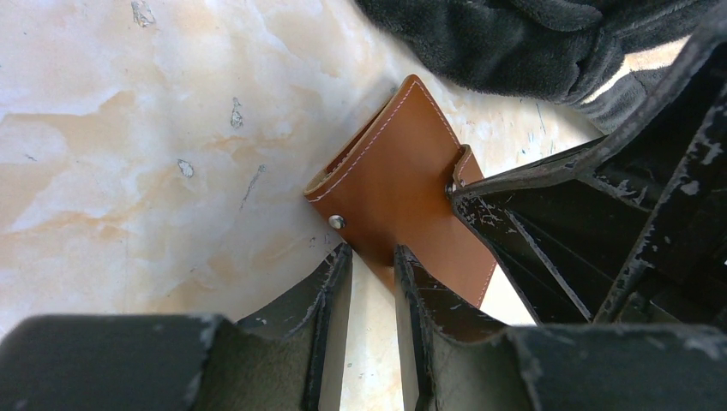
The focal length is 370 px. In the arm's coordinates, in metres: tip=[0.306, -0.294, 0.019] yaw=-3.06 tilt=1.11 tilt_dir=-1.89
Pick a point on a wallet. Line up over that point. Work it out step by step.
Wallet: pixel (380, 188)
Spot straight below the gripper: (369, 253)
Error right in the image ≈ 0.000 m
Error up in the image ≈ 0.025 m
Image right, in the arm's axes = (cos(yaw), sin(yaw)) = (cos(-3.06), sin(-3.06)) = (-0.997, -0.082)
Image up, in the arm's axes = (-sin(yaw), cos(yaw)) = (0.082, -0.997)
Move = error right × image right + error up × image up = 0.000 × (-0.997, -0.082) + 0.025 × (0.082, -0.997) = (0.002, -0.025) m
Target = tip + move = (0.306, -0.294) + (0.002, -0.025) = (0.308, -0.319) m
Distance to move = √(0.002² + (-0.025)²) = 0.025 m
Already lined up (within 0.02 m)? 0.025 ≥ 0.02, so no
